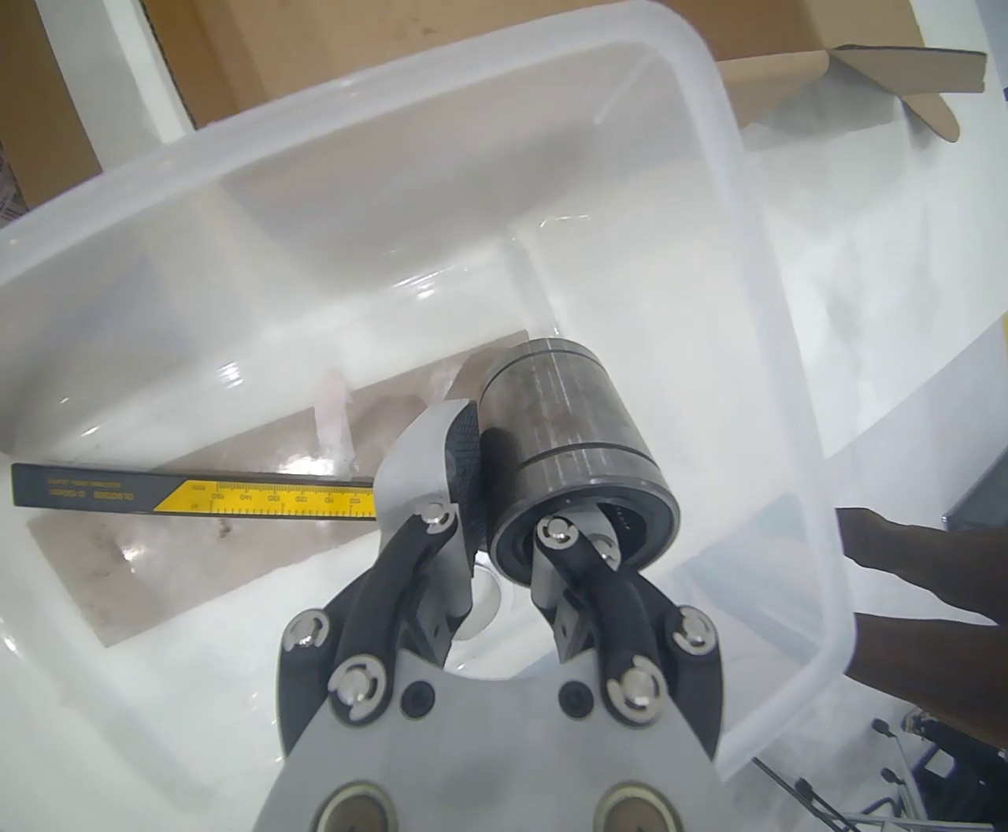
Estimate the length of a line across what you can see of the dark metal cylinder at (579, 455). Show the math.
Real size ≈ 4.9 cm
Edges: (481, 469), (646, 446)
Size in pixels = √((646 - 481)² + (469 - 446)²) = 167 px
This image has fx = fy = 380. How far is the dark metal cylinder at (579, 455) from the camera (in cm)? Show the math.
Depth = focal length × real size / size in pixels = 380 × 4.9 / 167 = 11.1 cm
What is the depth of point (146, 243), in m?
0.132
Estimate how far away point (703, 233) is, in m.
0.093
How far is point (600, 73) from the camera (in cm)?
7.7
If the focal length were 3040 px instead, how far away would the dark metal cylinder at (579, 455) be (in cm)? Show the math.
Depth = focal length × real size / size in pixels = 3040 × 4.9 / 167 = 89.2 cm
